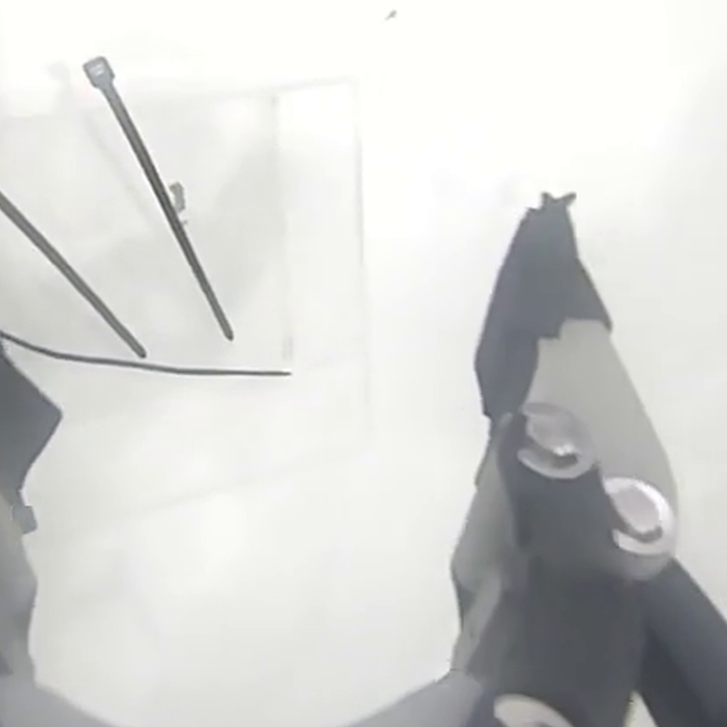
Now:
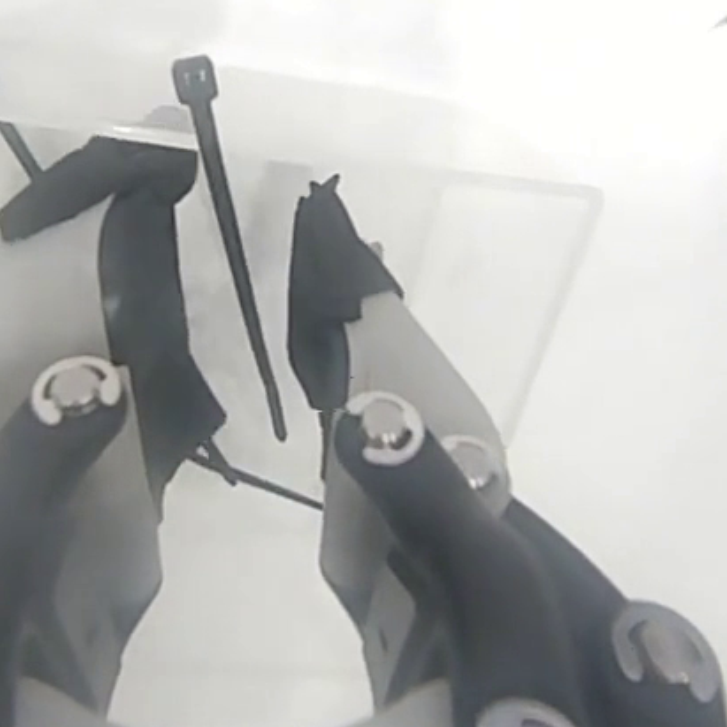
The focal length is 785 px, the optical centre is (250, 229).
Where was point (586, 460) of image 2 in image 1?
[354, 352]
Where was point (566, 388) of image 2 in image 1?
[331, 293]
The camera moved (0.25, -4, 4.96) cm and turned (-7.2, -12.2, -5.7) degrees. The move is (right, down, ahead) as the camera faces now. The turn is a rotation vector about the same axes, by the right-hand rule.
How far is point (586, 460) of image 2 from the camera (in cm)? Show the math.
Same point in image 1: (354, 352)
Lens distortion: small
With the camera's turn undone = (354, 352) rotated by (7.2, 12.2, 5.7) degrees = (521, 274)
Shift in y = 274 - 460 = -186 px
Pixels from centre = 274 - 229 = 45 px
Depth = (focal length * move down - pixels from centre * move ahead) / shift = (785 * (-4) - 45 * 4.96) / (-186) = (-3140 - 223.2) / (-186) = -3363.2 / (-186) = 18.1 cm
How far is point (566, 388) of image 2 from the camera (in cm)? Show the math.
Same point in image 1: (331, 293)
Lens distortion: small
With the camera's turn undone = (331, 293) rotated by (7.2, 12.2, 5.7) degrees = (504, 211)
Shift in y = 211 - 388 = -177 px
Pixels from centre = 211 - 229 = -18 px
Depth = (focal length * move down - pixels from centre * move ahead) / shift = (785 * (-4) - (-18) * 4.96) / (-177) = (-3140 - (-89.28)) / (-177) = -3050.72 / (-177) = 17.2 cm
